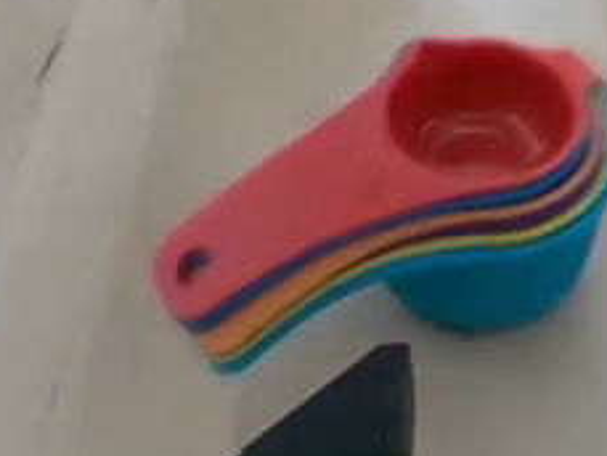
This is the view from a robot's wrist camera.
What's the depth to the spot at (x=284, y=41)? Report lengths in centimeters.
38.0 centimeters
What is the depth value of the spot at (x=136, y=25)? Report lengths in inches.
15.6 inches
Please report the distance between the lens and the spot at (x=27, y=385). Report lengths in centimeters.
29.1 centimeters
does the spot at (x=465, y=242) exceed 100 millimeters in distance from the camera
yes
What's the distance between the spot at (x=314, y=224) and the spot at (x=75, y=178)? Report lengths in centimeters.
13.7 centimeters
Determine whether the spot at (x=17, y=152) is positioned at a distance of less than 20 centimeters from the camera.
no
